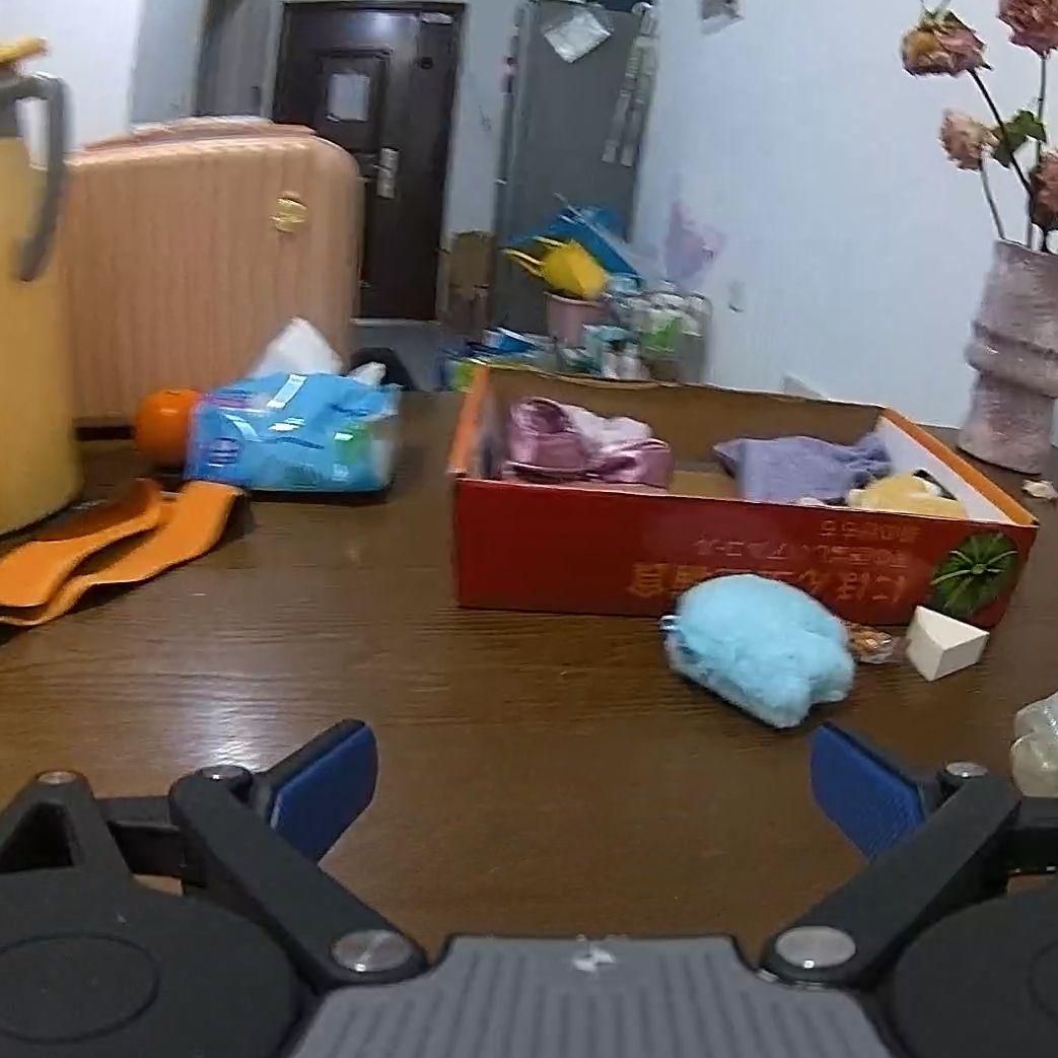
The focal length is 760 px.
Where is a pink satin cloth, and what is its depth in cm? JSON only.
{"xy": [552, 445], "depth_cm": 44.4}
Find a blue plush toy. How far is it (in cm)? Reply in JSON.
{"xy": [750, 637], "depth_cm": 32.0}
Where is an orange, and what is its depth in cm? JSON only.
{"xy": [163, 417], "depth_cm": 46.4}
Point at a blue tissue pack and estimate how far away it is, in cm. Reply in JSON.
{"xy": [276, 431], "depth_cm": 44.9}
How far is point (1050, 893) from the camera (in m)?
0.06
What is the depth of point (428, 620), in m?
0.36
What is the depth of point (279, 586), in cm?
37.2
